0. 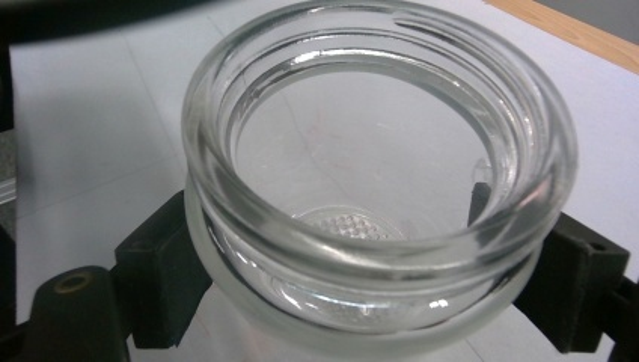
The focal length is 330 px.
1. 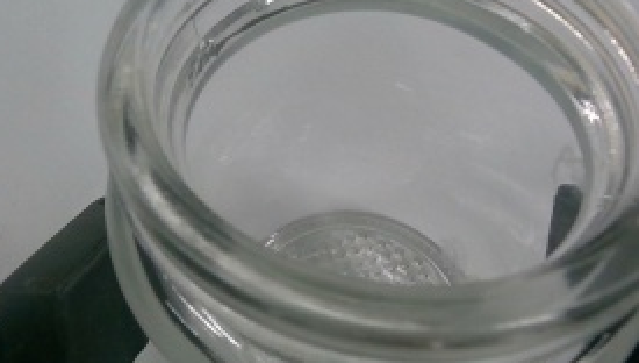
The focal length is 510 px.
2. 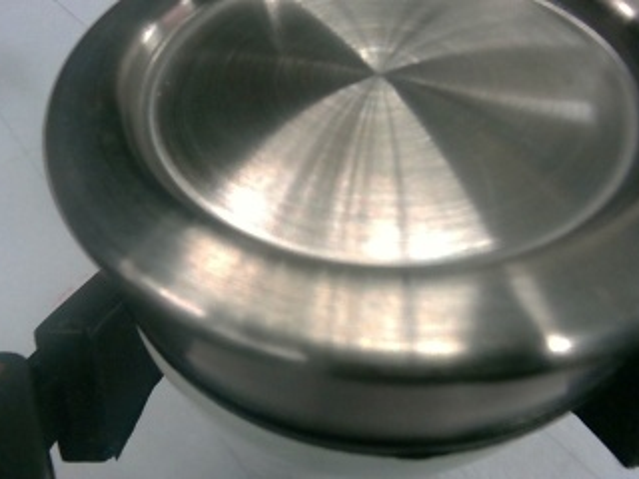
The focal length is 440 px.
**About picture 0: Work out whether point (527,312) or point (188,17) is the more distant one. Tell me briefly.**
point (188,17)

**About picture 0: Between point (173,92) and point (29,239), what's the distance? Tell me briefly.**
About 15.6cm apart.

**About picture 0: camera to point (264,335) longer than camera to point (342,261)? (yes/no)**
Yes

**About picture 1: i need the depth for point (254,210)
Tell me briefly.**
Roughly 16.6cm.

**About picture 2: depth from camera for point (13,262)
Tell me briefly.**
I'd estimate 21.1cm.

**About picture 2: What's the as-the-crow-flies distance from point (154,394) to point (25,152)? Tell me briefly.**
18.6cm

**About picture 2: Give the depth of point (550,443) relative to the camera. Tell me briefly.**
About 16.1cm.

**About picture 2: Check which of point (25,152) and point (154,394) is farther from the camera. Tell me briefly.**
Probably point (25,152).

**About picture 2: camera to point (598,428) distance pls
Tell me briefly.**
Point (598,428) sits about 8.0cm away.

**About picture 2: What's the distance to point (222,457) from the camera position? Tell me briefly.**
I'd estimate 15.9cm.

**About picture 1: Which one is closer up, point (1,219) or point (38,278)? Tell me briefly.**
The nearer one is point (38,278).

